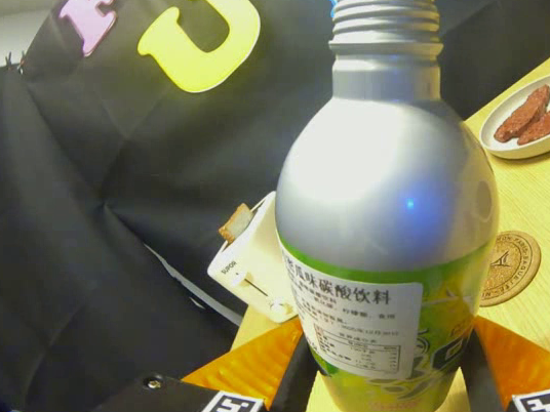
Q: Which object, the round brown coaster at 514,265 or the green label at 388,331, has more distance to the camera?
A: The round brown coaster
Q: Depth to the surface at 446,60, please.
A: About 0.575 metres
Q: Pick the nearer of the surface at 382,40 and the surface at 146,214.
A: The surface at 382,40
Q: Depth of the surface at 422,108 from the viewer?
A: About 0.072 metres
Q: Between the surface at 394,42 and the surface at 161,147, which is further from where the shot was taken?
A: The surface at 161,147
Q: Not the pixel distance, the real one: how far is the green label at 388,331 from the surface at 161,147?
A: About 0.852 metres
